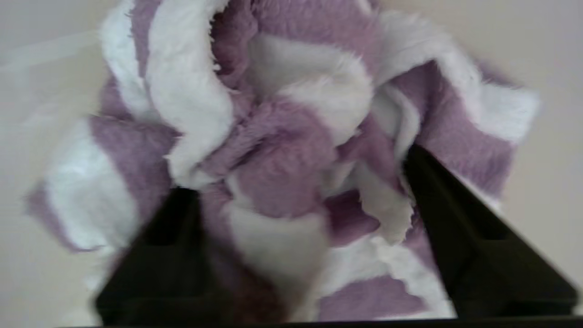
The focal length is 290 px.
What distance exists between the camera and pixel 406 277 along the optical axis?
11.1 centimetres

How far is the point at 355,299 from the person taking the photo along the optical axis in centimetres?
11.4

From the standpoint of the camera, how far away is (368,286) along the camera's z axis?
0.113m

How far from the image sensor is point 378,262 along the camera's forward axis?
0.366 feet

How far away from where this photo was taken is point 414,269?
0.110 m

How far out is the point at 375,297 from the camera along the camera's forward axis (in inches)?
4.45

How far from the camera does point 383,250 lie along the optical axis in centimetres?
11.1
